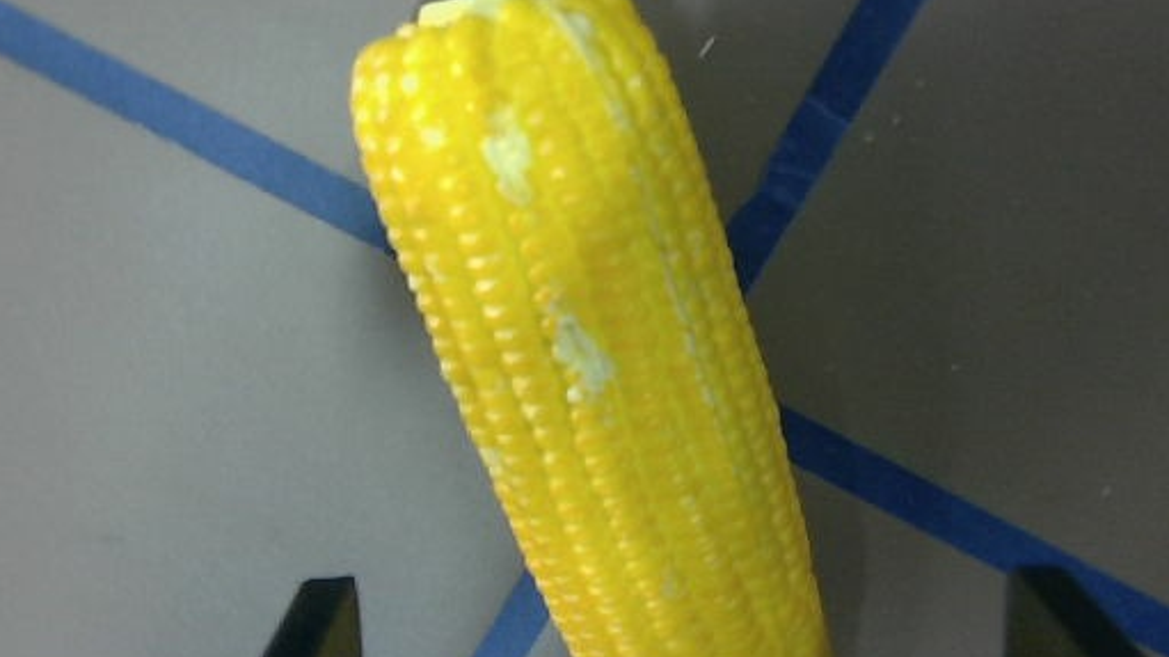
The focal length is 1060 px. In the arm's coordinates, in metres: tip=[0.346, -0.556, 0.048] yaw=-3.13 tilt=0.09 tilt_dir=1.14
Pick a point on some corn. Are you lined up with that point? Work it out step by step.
Corn: at (531, 163)
Where the gripper would land: (673, 577)
Gap right in the image ≈ -0.020 m
Gap up in the image ≈ 0.066 m
Image right, in the arm's axes = (cos(yaw), sin(yaw)) = (cos(-3.13), sin(-3.13)) = (-1.000, -0.012)
Image up, in the arm's axes = (-sin(yaw), cos(yaw)) = (0.012, -1.000)
Move = gap right × image right + gap up × image up = -0.020 × (-1.000, -0.012) + 0.066 × (0.012, -1.000) = (0.021, -0.066) m
Target = tip + move = (0.346, -0.556) + (0.021, -0.066) = (0.367, -0.622) m
Length of the move = √(0.021² + (-0.066)²) = 0.069 m
Lined up (within 0.02 m)? 0.069 ≥ 0.02, so no
